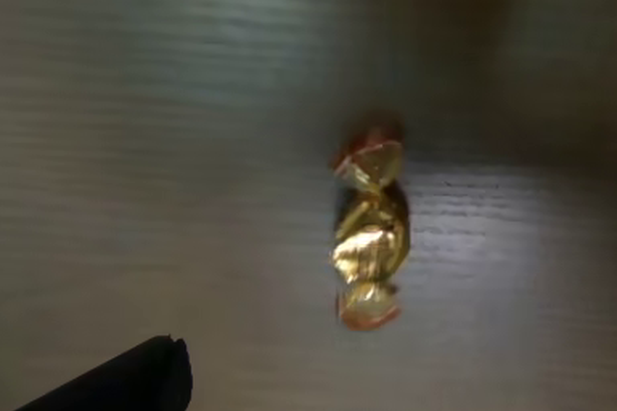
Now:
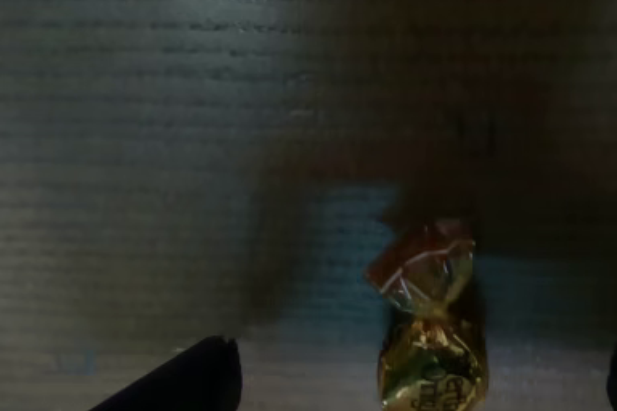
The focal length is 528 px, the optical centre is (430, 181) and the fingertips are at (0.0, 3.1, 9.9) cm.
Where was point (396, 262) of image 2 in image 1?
[347, 154]
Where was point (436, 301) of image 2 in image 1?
[373, 183]
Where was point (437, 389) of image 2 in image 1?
[373, 242]
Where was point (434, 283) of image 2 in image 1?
[372, 170]
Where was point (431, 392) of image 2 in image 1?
[368, 245]
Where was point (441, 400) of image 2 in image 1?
[375, 251]
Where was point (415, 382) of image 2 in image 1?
[358, 235]
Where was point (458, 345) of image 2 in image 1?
[387, 214]
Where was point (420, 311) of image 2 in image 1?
[362, 188]
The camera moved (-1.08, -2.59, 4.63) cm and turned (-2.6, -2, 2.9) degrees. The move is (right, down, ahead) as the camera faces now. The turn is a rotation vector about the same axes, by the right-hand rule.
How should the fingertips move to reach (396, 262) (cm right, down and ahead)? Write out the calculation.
Match in image 1: (347, 154)
Lens distortion: small
With the camera's turn undone = (347, 154) rotated by (2.6, 2, -2.9) degrees = (364, 134)
Disparity in y = 134 - 262 = -128 px
Pixels from centre = 134 - 181 = -47 px
Depth = (focal length * move down - pixels from centre * move ahead) / disparity = (528 * (-2.59) - (-47) * 4.63) / (-128) = (-1367.52 - (-217.61)) / (-128) = -1149.91 / (-128) = 9.0 cm
Right of the camera = (x - centre x) * depth / focal length = (396 - 430) * 9.0 / 528 = -0.6 cm
Down from the camera = (y - centre y) * depth / focal length = (262 - 181) * 9.0 / 528 = 1.4 cm
From the fingertips = (right, down, depth) - fingertips = (-0.6, 1.4, 9.0) - (0.0, 3.1, 9.9) = (-0.6, -1.7, -0.9) cm
Between the fingers? no
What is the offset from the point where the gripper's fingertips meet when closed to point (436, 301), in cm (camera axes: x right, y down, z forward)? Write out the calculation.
Match in image 1: (373, 183)
Lens distortion: small
With the camera's turn undone = (373, 183) rotated by (2.6, 2, -2.9) degrees = (391, 161)
Disparity in y = 161 - 301 = -140 px
Pixels from centre = 161 - 181 = -20 px
Depth = (focal length * move down - pixels from centre * move ahead) / disparity = (528 * (-2.59) - (-20) * 4.63) / (-140) = (-1367.52 - (-92.6)) / (-140) = -1274.92 / (-140) = 9.1 cm
Right of the camera = (x - centre x) * depth / focal length = (436 - 430) * 9.1 / 528 = 0.1 cm
Down from the camera = (y - centre y) * depth / focal length = (301 - 181) * 9.1 / 528 = 2.1 cm
From the fingertips = (right, down, depth) - fingertips = (0.1, 2.1, 9.1) - (0.0, 3.1, 9.9) = (0.1, -1.0, -0.8) cm
Between the fingers? maybe
